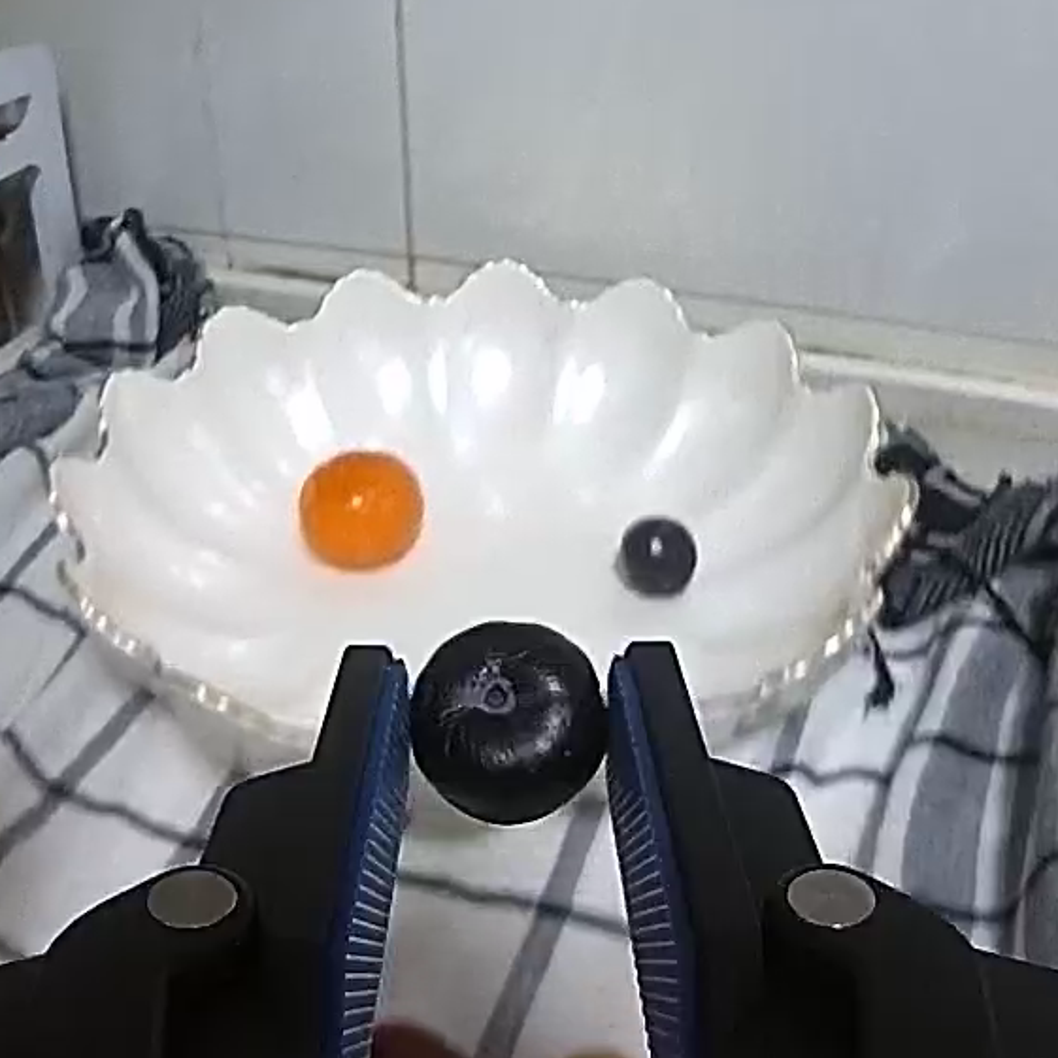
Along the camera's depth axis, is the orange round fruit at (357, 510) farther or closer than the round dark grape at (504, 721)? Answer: farther
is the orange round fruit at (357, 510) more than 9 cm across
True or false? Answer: false
